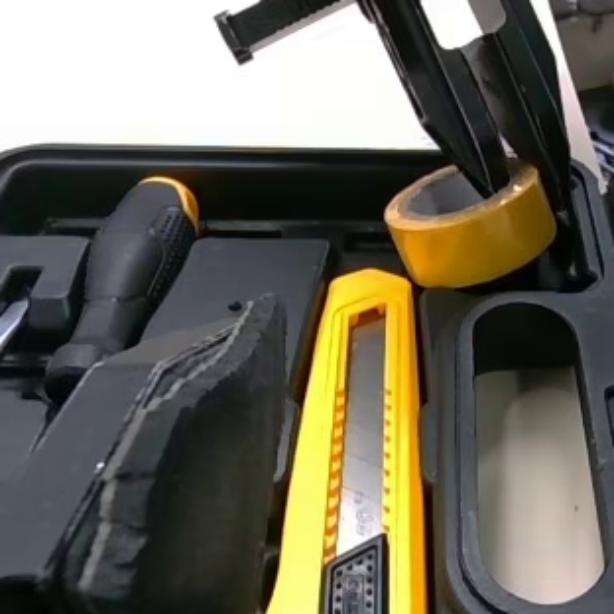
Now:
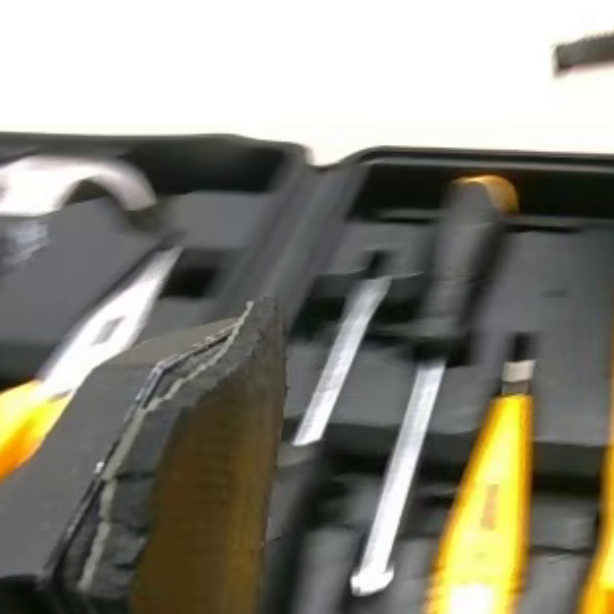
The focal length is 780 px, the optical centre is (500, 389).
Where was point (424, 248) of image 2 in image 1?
[79, 264]
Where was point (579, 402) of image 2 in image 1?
hidden
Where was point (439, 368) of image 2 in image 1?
hidden
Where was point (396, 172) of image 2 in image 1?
[55, 174]
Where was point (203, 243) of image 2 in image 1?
out of view
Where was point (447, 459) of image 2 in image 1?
hidden
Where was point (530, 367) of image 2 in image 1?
hidden
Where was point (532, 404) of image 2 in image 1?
hidden
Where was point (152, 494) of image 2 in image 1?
on the gripper
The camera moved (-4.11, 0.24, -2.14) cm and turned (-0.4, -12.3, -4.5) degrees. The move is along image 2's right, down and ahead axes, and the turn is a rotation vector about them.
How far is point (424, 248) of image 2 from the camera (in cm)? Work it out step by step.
In image 1: (79, 264)
Lens distortion: small
With the camera's turn undone = (79, 264) rotated by (0.4, 12.3, 4.5) degrees = (285, 245)
Shift in x = 285 - 424 = -139 px
Pixels from centre = 285 - 500 = -215 px
Depth = (focal length · move right - pixels from centre · move ahead) / shift = (780 · (-4.11) - (-215) · (-2.14)) / (-139) = (-3205.8 - 460.1) / (-139) = -3665.9 / (-139) = 26.4 cm
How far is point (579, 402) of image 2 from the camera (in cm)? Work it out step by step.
In image 1: hidden, so can't triangulate
Depth ≈ 21.3 cm
